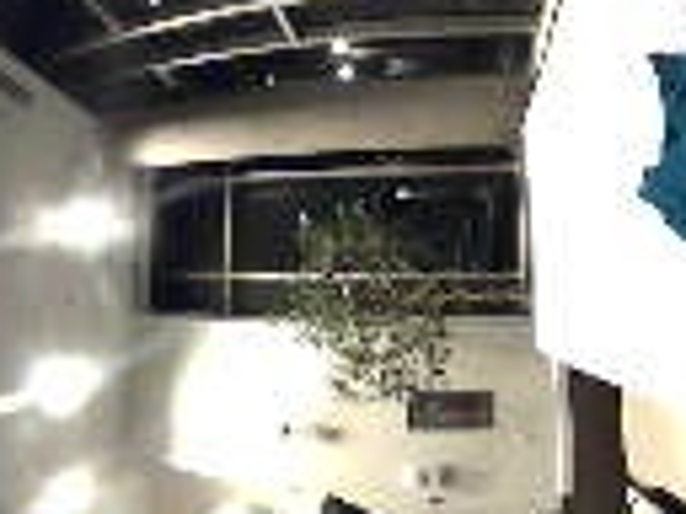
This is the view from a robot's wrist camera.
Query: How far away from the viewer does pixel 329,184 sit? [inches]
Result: 147.6 inches.
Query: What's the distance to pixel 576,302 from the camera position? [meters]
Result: 0.907 meters.
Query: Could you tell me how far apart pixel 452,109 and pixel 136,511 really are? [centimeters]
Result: 420.9 centimeters.
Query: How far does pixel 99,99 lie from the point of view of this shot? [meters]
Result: 3.290 meters.
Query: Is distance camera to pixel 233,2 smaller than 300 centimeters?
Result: Yes.
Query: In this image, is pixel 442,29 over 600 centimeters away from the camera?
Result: No.
